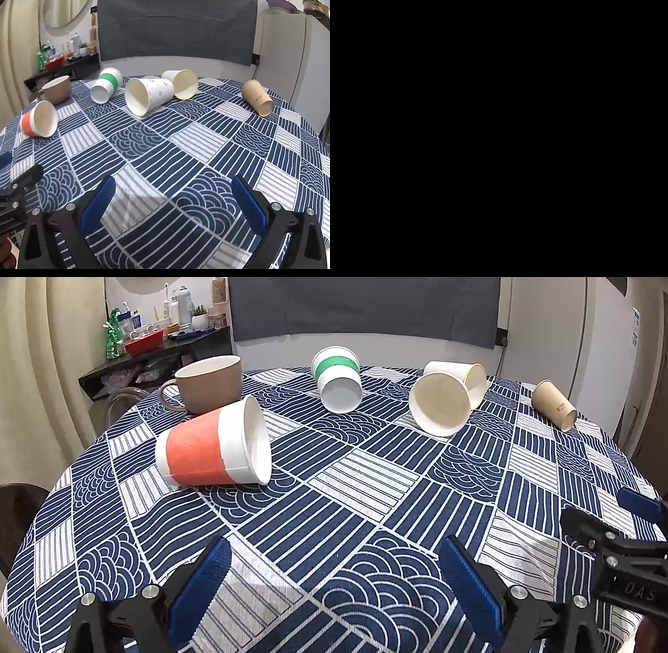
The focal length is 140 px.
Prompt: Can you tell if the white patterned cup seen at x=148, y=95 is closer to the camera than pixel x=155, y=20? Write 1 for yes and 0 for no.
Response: 1

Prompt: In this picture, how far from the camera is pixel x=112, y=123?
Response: about 10.5 inches

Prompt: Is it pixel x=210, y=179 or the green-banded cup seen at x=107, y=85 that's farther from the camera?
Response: the green-banded cup seen at x=107, y=85

